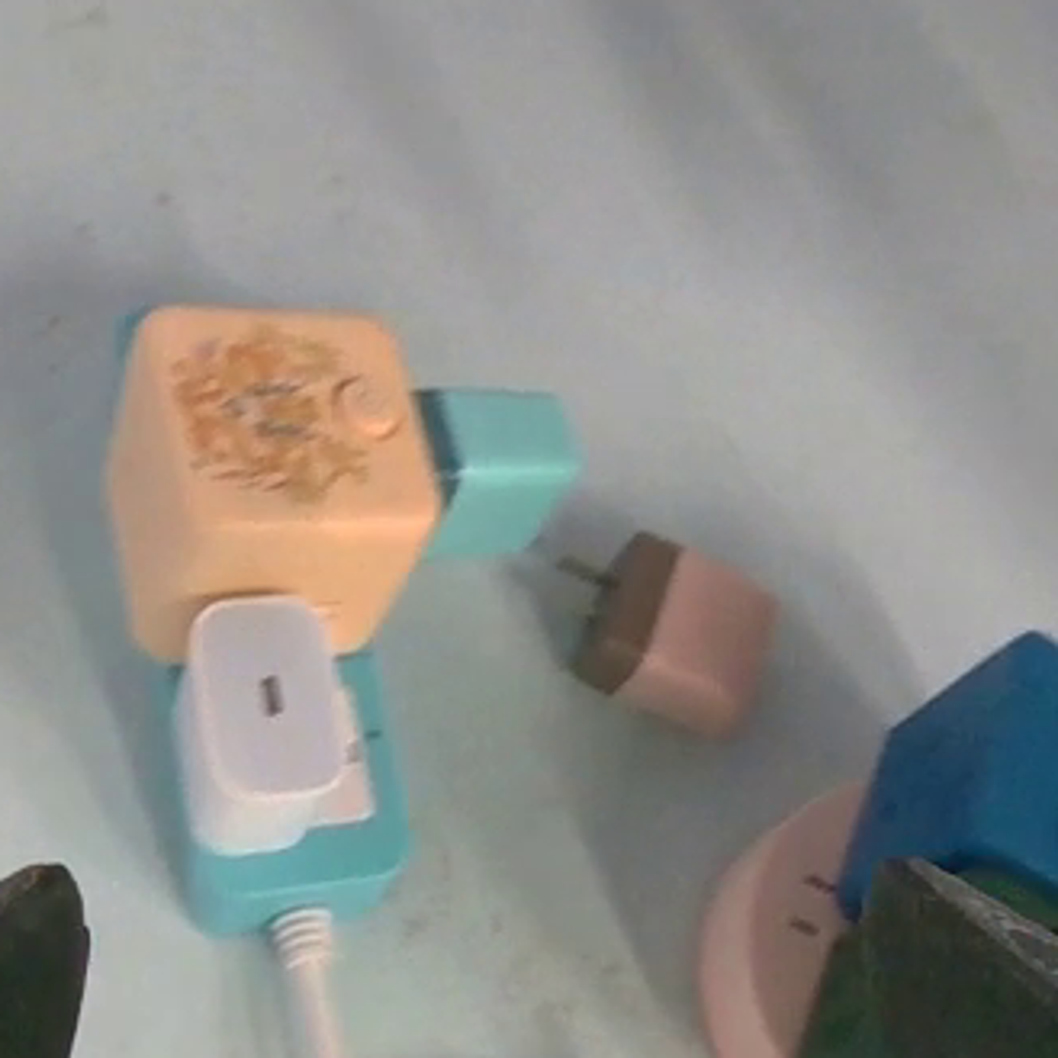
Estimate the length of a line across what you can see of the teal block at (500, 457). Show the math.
True size ≈ 4.0 cm
Edge pixels: (496, 389), (506, 553)
Apparent size = sqrt((506 - 496)^2 + (553 - 389)^2) = 164 px
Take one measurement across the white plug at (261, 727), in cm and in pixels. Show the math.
True size ≈ 5.2 cm
Edge pixels: (243, 600), (278, 848)
Apparent size = sqrt((278 - 243)^2 + (848 - 600)^2) = 250 px
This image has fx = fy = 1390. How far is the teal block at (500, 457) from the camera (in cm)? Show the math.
Depth = focal length * true size / apparent size = 1390 * 4.0 / 164 = 33.9 cm
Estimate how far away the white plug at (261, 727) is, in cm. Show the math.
Depth = focal length * true size / apparent size = 1390 * 5.2 / 250 = 28.9 cm
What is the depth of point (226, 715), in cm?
27.0
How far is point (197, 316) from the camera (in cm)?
28.2
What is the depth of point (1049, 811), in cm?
29.9
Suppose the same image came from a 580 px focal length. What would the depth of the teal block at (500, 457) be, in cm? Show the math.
Depth = focal length * true size / apparent size = 580 * 4.0 / 164 = 14.1 cm
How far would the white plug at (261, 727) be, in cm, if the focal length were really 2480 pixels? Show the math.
Depth = focal length * true size / apparent size = 2480 * 5.2 / 250 = 51.6 cm
